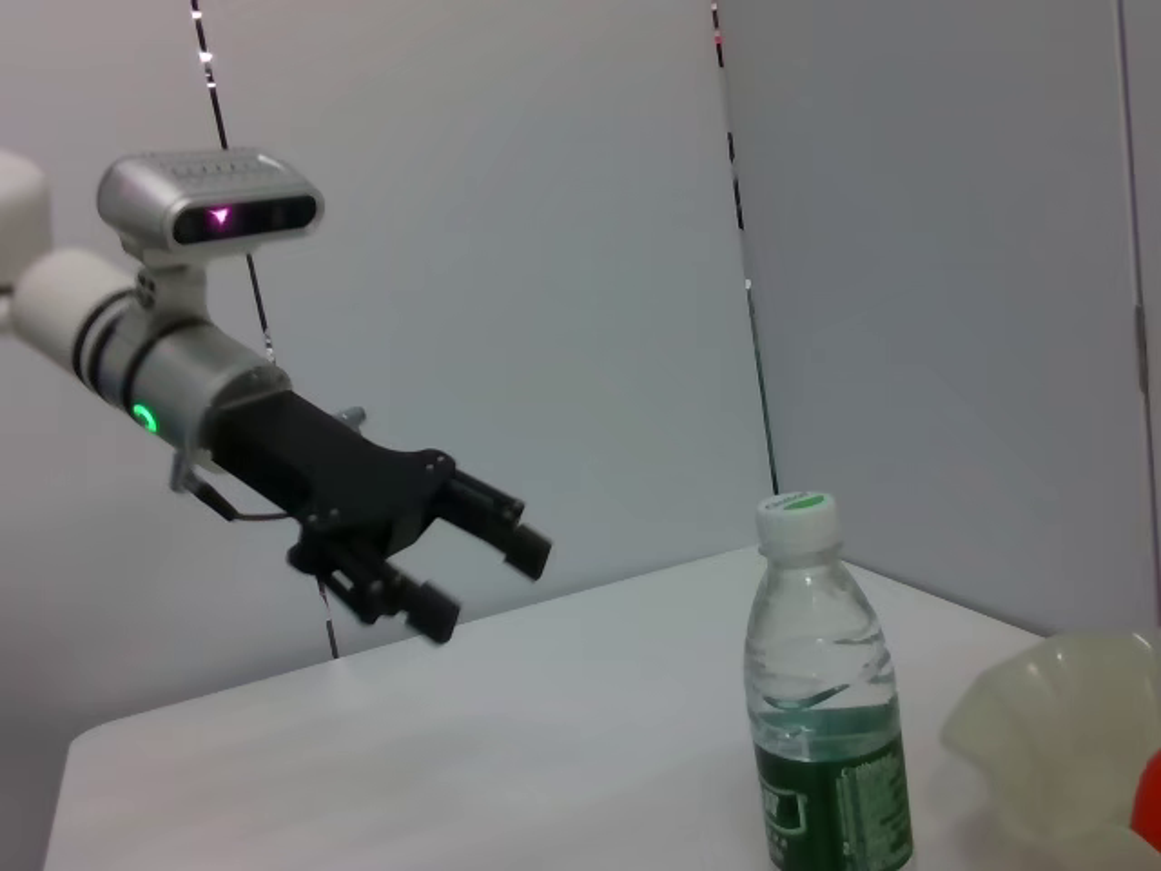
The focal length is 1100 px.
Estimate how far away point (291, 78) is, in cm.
80.6
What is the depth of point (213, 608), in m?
0.85
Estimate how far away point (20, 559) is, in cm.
79.6
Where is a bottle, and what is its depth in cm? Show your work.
Pixel: (820, 672)
Edge pixels: (746, 695), (894, 676)
Apparent size = √((894 - 746)² + (695 - 676)²) = 149 px
True size ≈ 5.9 cm
Distance from the camera = focal length · true size / apparent size = 1100 · 5.9 / 149 = 43.6 cm
